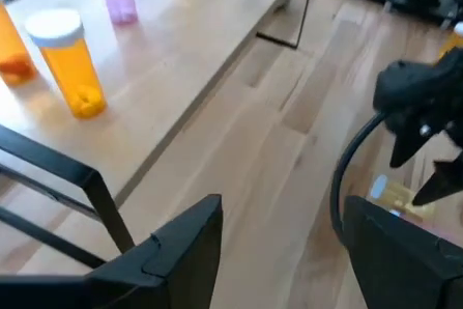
how big is the yellow medicine bottle @ <53, 26> lengthwise
a) 33 mm
b) 124 mm
c) 64 mm
c
From where this photo was taken, how far away is the yellow medicine bottle @ <53, 26>?
a) 104 mm
b) 171 mm
b
Find the true width of the yellow medicine bottle @ <53, 26>.
a) 12 mm
b) 6 mm
c) 23 mm
c
